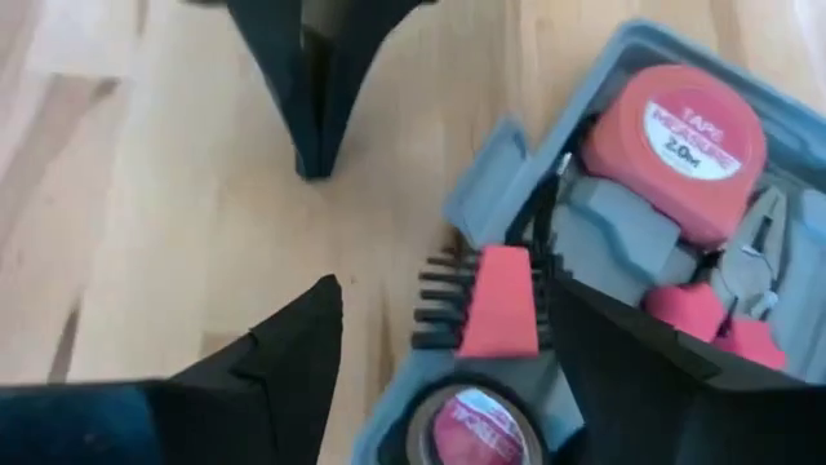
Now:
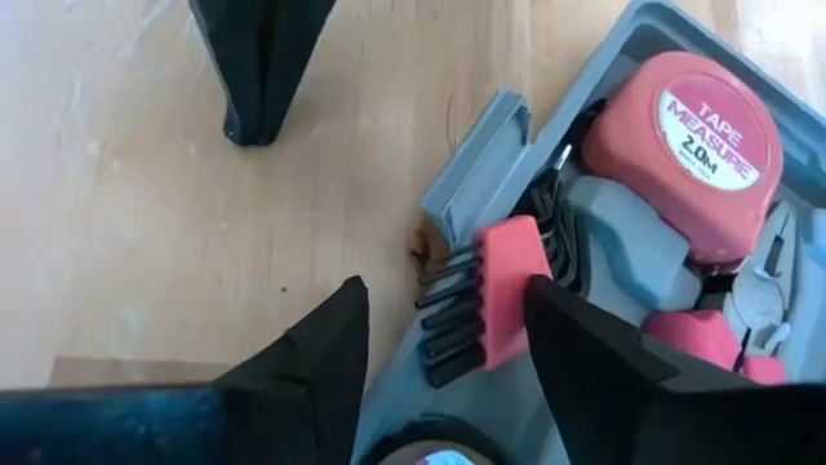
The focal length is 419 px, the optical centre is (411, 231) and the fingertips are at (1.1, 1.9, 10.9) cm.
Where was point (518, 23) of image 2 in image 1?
[526, 50]
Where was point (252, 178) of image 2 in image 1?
[320, 202]
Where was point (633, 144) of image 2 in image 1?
[621, 149]
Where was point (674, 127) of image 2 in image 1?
[658, 132]
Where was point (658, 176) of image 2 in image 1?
[644, 175]
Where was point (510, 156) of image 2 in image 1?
[512, 171]
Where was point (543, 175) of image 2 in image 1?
[548, 179]
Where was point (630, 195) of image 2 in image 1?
[624, 191]
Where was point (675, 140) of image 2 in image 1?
[659, 142]
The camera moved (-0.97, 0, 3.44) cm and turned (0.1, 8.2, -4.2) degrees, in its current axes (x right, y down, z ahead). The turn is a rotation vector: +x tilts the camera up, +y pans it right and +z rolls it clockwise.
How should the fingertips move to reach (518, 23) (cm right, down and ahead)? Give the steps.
In image 1: (526, 50)
Lens distortion: small
Corrected for the turn = (526, 50) rotated by (-0.1, -8.2, 4.2) degrees = (476, 63)
Shift in x = 476 - 518 = -42 px
Pixels from centre = 476 - 411 = 65 px
Depth = (focal length · move right - pixels from centre · move ahead) / shift = (419 · (-0.97) - 65 · 3.44) / (-42) = (-406.43 - 223.6) / (-42) = -630.03 / (-42) = 15.0 cm
Right of the camera = (x - centre x) · depth / focal length = (518 - 411) · 15.0 / 419 = 3.8 cm
Down from the camera = (y - centre y) · depth / focal length = (23 - 231) · 15.0 / 419 = -7.4 cm
From the fingertips = (right, down, depth) - fingertips = (3.8, -7.4, 15.0) - (1.1, 1.9, 10.9) = (2.7, -9.3, 4.1) cm
Between the fingers? no
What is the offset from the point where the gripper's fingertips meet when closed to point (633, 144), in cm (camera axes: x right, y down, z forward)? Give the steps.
In image 1: (621, 149)
Lens distortion: small
Corrected for the turn = (621, 149) rotated by (-0.1, -8.2, 4.2) degrees = (555, 167)
Shift in x = 555 - 633 = -78 px
Pixels from centre = 555 - 411 = 144 px
Depth = (focal length · move right - pixels from centre · move ahead) / shift = (419 · (-0.97) - 144 · 3.44) / (-78) = (-406.43 - 495.36) / (-78) = -901.79 / (-78) = 11.6 cm
Right of the camera = (x - centre x) · depth / focal length = (633 - 411) · 11.6 / 419 = 6.1 cm
Down from the camera = (y - centre y) · depth / focal length = (144 - 231) · 11.6 / 419 = -2.4 cm
From the fingertips = (right, down, depth) - fingertips = (6.1, -2.4, 11.6) - (1.1, 1.9, 10.9) = (5.0, -4.3, 0.7) cm
Between the fingers? no
